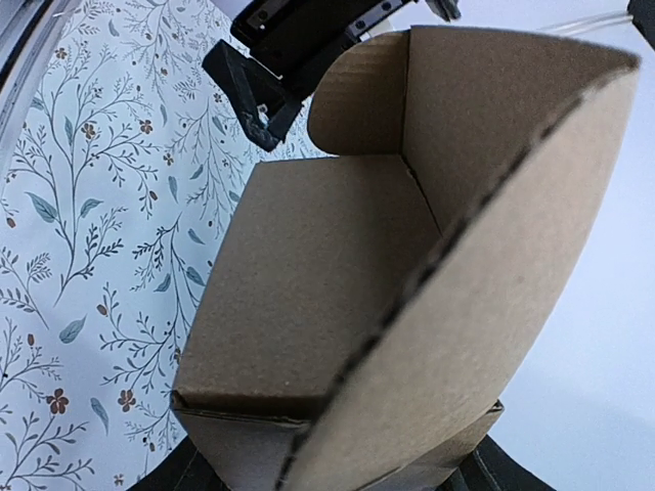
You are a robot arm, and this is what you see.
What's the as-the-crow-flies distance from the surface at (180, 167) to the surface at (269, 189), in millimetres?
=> 309mm
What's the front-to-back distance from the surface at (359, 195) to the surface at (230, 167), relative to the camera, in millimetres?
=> 357mm
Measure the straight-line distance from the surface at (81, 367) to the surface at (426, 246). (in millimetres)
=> 267mm
